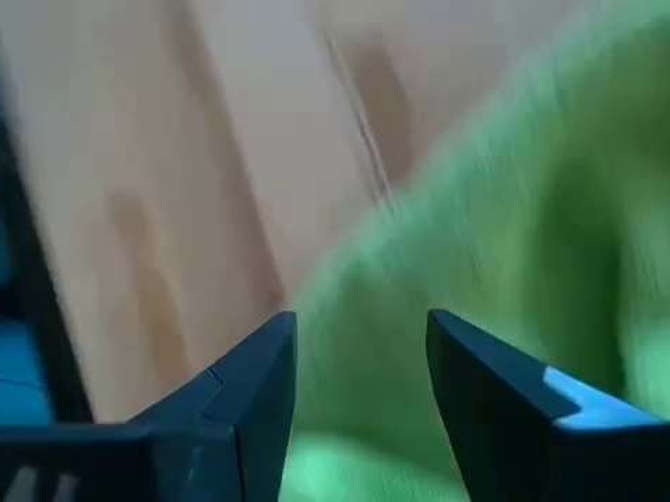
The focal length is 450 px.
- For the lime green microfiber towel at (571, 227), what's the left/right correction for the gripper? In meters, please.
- right by 0.058 m
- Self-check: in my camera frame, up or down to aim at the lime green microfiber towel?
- up
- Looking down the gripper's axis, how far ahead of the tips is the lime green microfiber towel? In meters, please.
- about 0.021 m
